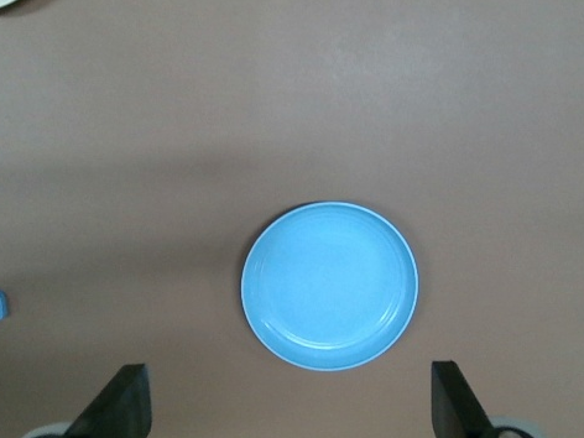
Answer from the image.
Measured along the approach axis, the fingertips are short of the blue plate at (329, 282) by 14.8 in.
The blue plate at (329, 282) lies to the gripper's right.
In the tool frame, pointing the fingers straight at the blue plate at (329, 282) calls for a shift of 0.9 in to the right and 3.3 in down.
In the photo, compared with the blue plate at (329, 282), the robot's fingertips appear lower.
